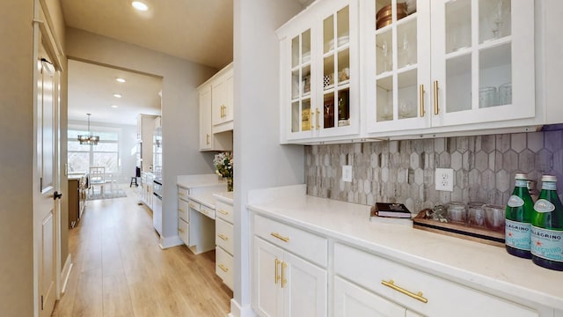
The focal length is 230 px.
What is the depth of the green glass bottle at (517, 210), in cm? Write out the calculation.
Edges: (520, 172), (516, 256)
True span ≈ 30.5 cm
Span in pixels = √((520 − 516)² + (256 − 172)²) = 84 px
Distance = focal length × true span / span in pixels = 230 × 30.5 / 84 = 83.5 cm
